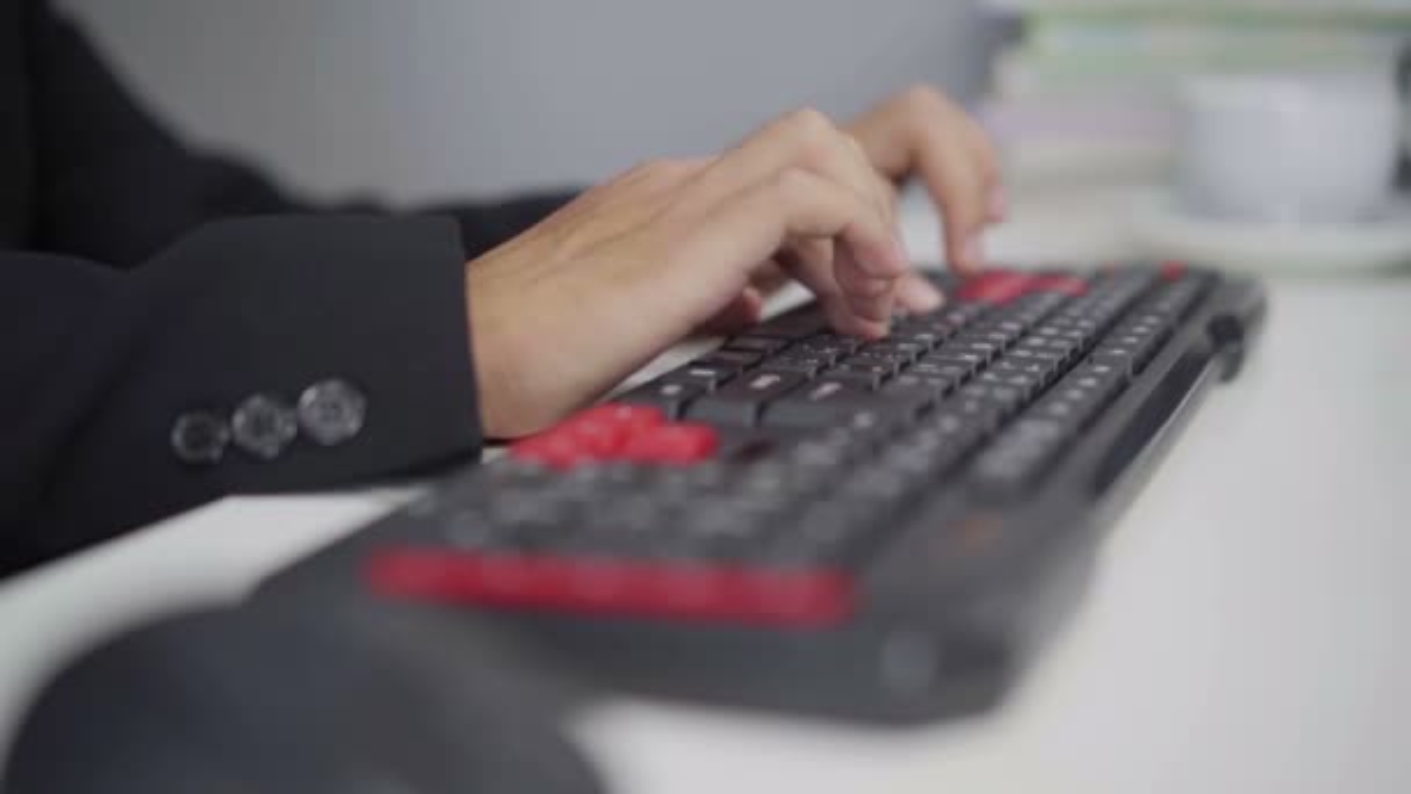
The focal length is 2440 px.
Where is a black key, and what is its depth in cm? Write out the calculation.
Pixel: (743, 398)
Edge pixels: (690, 416), (801, 377)
Span in the image = sqrt((801 - 690)^2 + (416 - 377)^2) = 118 px
Physical span: about 3.1 cm
Depth = focal length * physical span / span in the image = 2440 * 3.1 / 118 = 64.1 cm
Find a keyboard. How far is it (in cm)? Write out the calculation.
Pixel: (825, 500)
Edge pixels: (268, 597), (1235, 367)
Span in the image = sqrt((1235 - 268)^2 + (597 - 367)^2) = 994 px
Physical span: about 22.3 cm
Depth = focal length * physical span / span in the image = 2440 * 22.3 / 994 = 54.7 cm
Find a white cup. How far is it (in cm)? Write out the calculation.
Pixel: (1289, 147)
Edge pixels: (1180, 154), (1400, 140)
Span in the image = sqrt((1400 - 1180)^2 + (154 - 140)^2) = 220 px
Physical span: about 9.4 cm
Depth = focal length * physical span / span in the image = 2440 * 9.4 / 220 = 104.3 cm
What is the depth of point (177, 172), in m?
1.139
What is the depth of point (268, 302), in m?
0.669
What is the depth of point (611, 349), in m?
0.700
